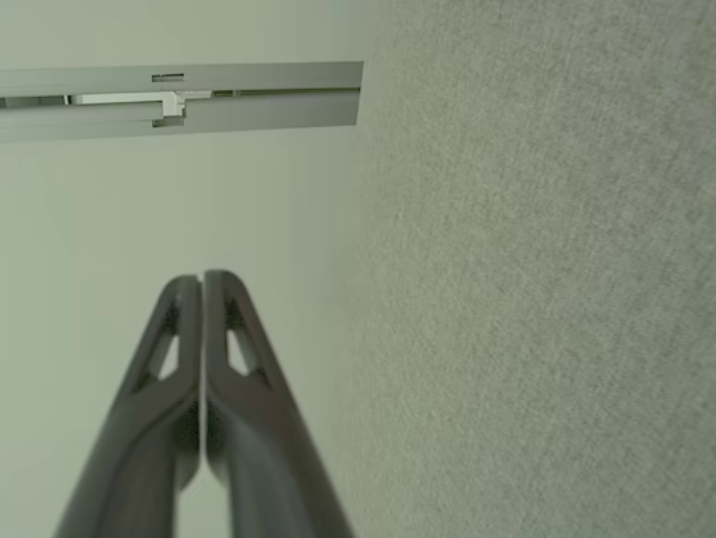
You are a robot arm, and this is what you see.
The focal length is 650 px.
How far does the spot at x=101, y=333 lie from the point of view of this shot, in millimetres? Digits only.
849
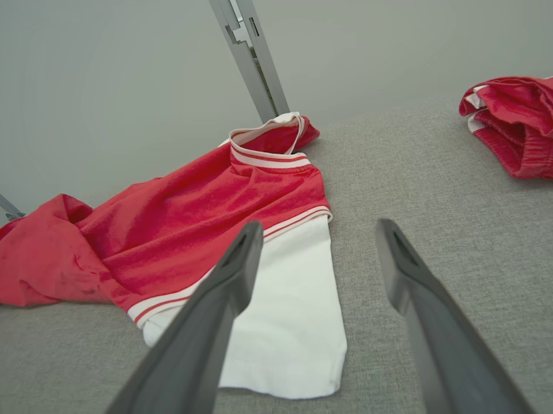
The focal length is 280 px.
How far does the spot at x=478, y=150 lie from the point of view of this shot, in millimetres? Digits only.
227
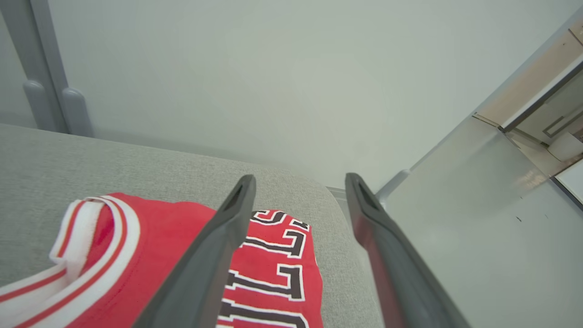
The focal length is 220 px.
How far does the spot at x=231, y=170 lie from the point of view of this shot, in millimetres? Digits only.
329
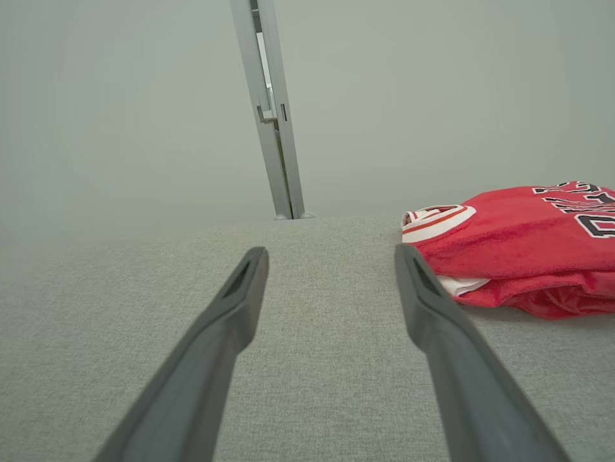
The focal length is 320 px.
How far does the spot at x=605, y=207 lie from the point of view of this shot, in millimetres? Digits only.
250
